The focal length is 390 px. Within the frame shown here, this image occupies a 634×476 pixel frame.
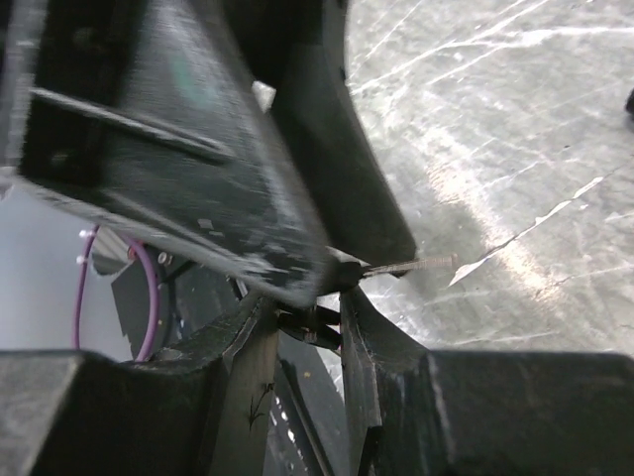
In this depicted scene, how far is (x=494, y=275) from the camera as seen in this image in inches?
9.51

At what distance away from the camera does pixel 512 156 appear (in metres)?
0.261

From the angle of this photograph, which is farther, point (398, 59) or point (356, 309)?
point (398, 59)

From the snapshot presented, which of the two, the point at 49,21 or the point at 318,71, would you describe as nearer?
the point at 49,21

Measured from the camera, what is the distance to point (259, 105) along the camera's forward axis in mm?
84

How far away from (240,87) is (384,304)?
20.9 cm

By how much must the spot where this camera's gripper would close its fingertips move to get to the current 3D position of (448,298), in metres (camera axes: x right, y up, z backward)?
(0.085, -0.022, -0.100)

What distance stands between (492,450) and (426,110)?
30.5 centimetres

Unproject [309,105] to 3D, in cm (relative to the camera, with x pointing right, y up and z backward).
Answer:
(-0.6, 5.1, -15.1)

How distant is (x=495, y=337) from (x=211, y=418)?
0.691 feet

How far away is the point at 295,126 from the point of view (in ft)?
0.507

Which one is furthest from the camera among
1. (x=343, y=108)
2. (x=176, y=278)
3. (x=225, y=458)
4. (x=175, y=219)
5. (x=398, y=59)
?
(x=176, y=278)

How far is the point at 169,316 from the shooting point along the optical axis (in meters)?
0.348

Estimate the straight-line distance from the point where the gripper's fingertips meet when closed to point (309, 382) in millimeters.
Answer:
151

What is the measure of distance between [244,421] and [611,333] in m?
0.212

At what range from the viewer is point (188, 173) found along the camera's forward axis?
0.091 metres

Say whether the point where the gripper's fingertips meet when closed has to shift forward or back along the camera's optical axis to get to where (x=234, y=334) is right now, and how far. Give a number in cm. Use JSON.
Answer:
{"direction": "back", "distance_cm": 6.1}

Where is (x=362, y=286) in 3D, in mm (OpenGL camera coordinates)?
(27, -36, -279)

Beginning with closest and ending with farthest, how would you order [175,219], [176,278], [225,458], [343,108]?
[225,458], [175,219], [343,108], [176,278]

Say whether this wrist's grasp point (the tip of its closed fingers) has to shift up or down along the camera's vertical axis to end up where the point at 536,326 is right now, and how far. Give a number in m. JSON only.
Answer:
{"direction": "down", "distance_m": 0.034}

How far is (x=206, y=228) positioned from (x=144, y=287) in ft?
1.067

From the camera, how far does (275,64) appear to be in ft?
0.508

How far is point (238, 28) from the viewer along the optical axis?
0.135 m

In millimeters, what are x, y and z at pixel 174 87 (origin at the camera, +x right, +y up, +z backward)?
(-35, 35, -92)

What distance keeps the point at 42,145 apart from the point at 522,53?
308 millimetres

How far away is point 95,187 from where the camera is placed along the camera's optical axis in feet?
0.336

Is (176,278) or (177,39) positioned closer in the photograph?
(177,39)
